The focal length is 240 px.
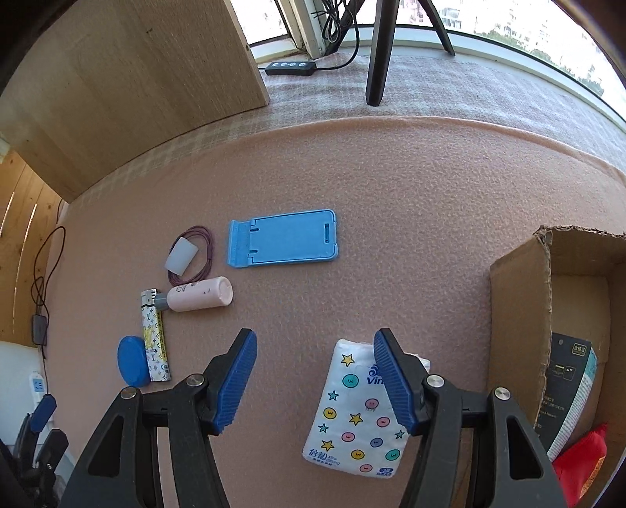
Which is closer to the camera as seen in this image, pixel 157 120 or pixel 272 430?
pixel 272 430

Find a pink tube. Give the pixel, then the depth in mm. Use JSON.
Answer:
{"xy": [198, 300], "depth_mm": 154}

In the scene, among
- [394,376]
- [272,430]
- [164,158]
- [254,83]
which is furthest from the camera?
[164,158]

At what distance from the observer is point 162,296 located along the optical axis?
167 millimetres

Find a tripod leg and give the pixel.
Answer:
[378,51]

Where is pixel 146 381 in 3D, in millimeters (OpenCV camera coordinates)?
(-150, 100, 162)

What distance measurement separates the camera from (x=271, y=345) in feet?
0.498

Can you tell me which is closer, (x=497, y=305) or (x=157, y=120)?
(x=497, y=305)

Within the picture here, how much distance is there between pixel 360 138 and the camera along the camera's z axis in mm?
174

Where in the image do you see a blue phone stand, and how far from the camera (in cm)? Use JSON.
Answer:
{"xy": [284, 243], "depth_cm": 16.2}

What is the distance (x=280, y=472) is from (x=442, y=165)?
0.259 meters

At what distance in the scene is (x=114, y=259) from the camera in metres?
0.215

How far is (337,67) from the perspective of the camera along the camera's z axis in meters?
0.202

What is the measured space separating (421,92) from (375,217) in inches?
6.50

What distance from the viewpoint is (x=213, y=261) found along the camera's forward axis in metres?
0.177

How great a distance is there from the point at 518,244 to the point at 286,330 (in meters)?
0.178

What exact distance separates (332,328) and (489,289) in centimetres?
10.8

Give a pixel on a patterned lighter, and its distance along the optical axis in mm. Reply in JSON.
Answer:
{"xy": [155, 342], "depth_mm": 163}

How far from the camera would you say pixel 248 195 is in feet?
0.604

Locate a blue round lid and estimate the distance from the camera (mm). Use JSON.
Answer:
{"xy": [132, 362], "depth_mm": 161}

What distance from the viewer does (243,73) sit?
0.173 metres

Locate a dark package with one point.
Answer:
(567, 395)

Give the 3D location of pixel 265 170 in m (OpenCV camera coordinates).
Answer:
(-0.041, -0.085, 0.187)
